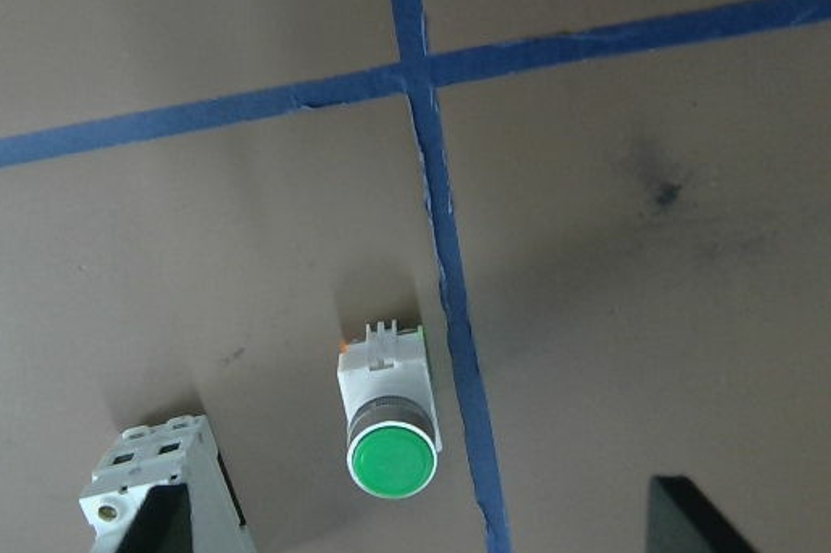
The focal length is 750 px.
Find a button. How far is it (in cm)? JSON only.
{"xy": [388, 413], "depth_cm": 22.5}
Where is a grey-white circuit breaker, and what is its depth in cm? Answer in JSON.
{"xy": [165, 518], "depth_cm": 12.9}
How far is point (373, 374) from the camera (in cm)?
24.4
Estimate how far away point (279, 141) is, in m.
0.257
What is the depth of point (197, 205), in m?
0.264
